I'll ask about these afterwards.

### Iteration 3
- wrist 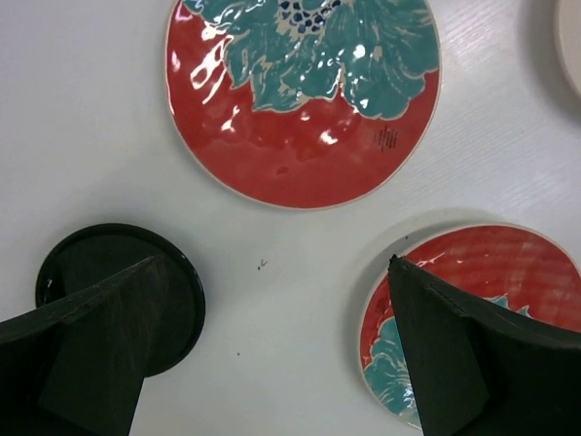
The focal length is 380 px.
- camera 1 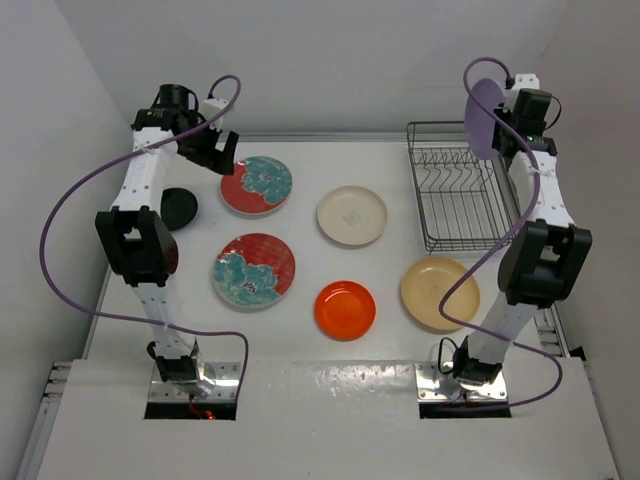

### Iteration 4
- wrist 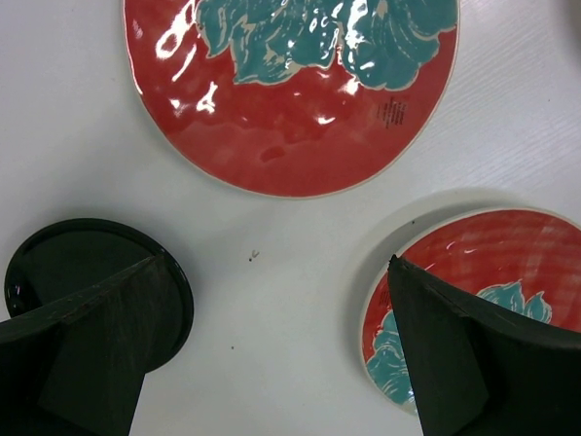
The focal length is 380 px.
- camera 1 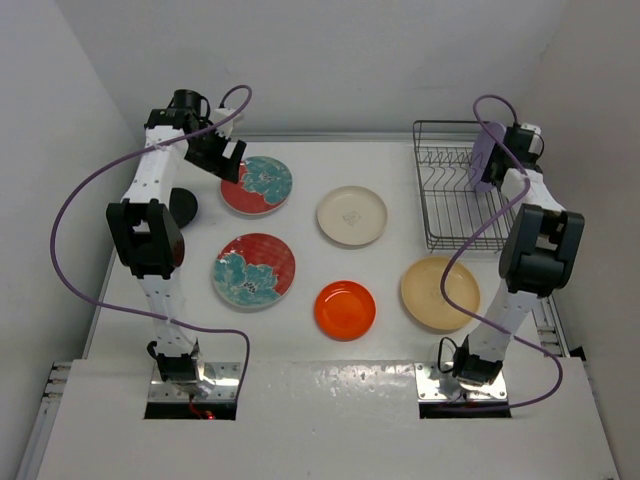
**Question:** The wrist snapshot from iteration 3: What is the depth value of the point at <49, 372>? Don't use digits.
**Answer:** Eight centimetres.

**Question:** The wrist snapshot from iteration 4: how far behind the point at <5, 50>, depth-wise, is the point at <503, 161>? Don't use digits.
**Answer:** Four centimetres.

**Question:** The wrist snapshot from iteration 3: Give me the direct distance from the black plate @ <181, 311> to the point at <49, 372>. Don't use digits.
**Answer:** Twenty-seven centimetres.

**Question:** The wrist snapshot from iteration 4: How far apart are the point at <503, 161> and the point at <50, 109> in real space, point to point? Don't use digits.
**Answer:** Thirty-four centimetres.

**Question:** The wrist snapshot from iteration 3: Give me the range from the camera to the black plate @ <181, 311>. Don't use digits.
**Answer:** Thirty-four centimetres.

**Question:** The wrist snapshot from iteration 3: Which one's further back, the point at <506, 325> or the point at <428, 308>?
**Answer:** The point at <428, 308>.

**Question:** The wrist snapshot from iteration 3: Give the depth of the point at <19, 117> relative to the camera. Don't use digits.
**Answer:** Thirty-two centimetres.

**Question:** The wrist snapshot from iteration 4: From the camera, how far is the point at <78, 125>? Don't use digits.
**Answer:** Twenty-eight centimetres.

